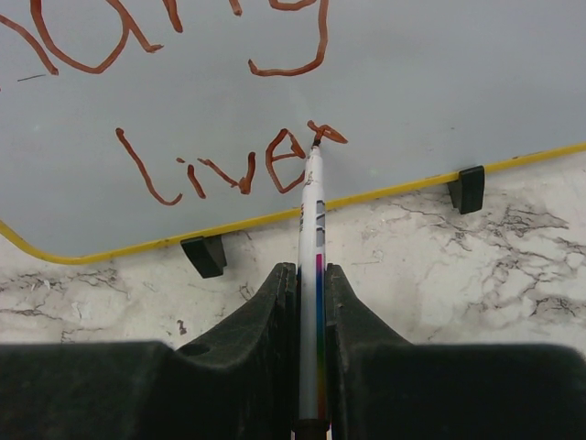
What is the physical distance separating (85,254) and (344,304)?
187 mm

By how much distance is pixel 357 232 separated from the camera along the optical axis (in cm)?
24.7

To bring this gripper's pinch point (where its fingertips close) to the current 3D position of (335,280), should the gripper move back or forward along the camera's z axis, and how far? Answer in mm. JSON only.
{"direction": "back", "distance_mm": 26}

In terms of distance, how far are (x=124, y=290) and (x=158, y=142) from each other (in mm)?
120

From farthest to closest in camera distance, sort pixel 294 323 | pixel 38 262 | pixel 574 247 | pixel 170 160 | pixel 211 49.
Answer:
1. pixel 38 262
2. pixel 574 247
3. pixel 170 160
4. pixel 211 49
5. pixel 294 323

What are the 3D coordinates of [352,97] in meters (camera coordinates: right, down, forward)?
(0.027, -0.055, 0.177)

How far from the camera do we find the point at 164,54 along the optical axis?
0.518 ft

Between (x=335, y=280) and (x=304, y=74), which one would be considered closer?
(x=335, y=280)

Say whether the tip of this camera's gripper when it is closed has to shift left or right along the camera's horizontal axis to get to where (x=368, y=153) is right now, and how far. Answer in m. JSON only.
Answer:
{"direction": "right", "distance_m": 0.031}

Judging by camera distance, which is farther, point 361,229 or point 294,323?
point 361,229

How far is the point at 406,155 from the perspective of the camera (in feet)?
0.663

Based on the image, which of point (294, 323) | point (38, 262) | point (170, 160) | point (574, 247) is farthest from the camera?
point (38, 262)

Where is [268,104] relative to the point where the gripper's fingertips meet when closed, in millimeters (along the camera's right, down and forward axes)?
(-18, -71, 27)

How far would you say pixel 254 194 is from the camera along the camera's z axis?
0.703 feet

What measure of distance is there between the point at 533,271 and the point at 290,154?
0.165m

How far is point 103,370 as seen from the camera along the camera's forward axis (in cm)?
3.3

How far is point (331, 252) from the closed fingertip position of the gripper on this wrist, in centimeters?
10.0

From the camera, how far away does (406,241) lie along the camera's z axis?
242 millimetres

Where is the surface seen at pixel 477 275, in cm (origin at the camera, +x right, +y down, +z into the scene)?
(11.4, 3.4, 23.5)

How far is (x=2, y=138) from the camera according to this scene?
0.591 feet

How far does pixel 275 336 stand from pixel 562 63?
0.181 metres

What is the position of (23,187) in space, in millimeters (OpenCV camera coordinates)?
(-128, -15, 200)

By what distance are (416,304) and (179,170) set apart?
156 millimetres

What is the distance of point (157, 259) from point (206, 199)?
73mm

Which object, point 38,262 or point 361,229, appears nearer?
point 361,229

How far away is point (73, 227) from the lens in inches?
8.69

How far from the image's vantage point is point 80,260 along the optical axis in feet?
0.765
